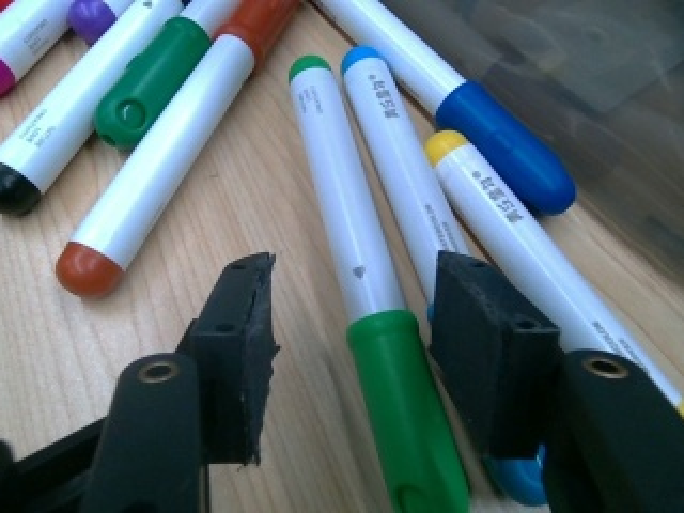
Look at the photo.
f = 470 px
Input: what is distance between point (595, 122) and point (631, 467)
Measure in centimeters. Format: JSON
Output: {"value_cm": 13.4}
Input: Roughly how far is point (281, 336) from point (313, 460) in the actual scene, in centimeters? Format: JSON
Output: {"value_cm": 3.0}
Input: Of point (546, 366) and point (595, 122), which one is farther from the camera? Format: JSON
Output: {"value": "point (595, 122)"}
